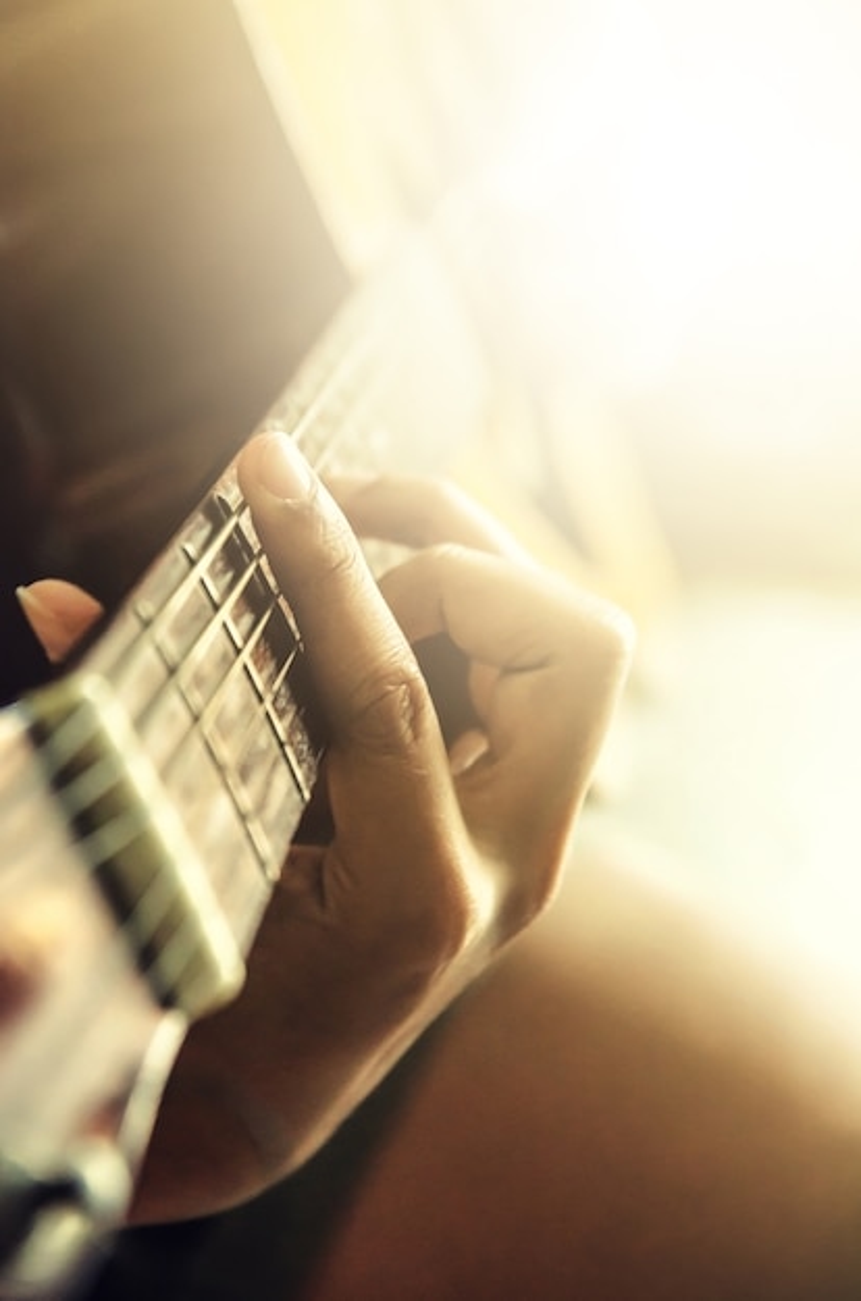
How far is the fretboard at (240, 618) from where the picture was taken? 15.2 in.
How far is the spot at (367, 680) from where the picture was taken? 15.7 in.
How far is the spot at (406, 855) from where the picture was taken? 16.6 in.
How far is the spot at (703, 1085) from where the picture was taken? 18.8 in.
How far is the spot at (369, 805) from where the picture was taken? 16.3 in.
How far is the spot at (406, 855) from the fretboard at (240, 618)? 3.0 in.
